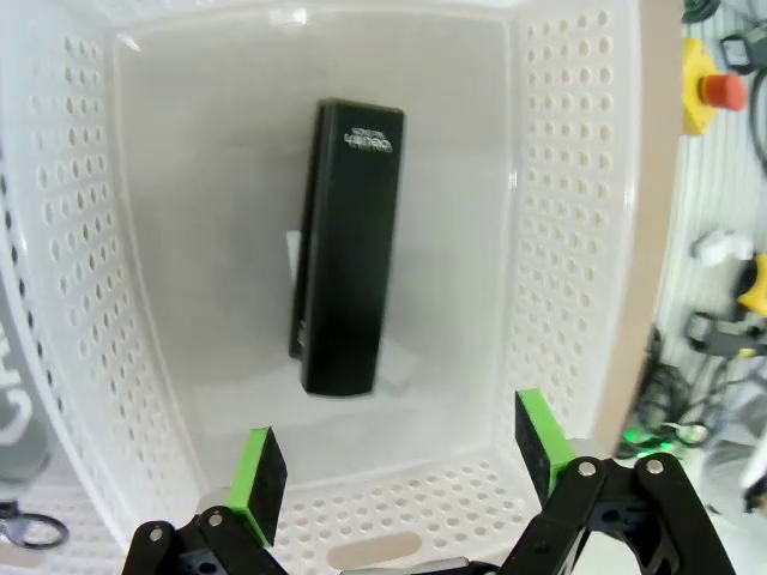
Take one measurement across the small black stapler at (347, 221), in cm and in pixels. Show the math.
Actual size ≈ 10.9 cm
Edge pixels: (328, 397), (361, 103)
Apparent size = √((361 − 328)² + (397 − 103)²) = 296 px
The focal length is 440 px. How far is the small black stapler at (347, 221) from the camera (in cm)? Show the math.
Depth = focal length × actual size / apparent size = 440 × 10.9 / 296 = 16.2 cm
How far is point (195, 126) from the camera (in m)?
0.16
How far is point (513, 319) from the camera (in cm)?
23.2
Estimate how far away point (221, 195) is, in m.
0.18
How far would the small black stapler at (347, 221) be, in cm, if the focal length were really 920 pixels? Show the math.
Depth = focal length × actual size / apparent size = 920 × 10.9 / 296 = 33.9 cm
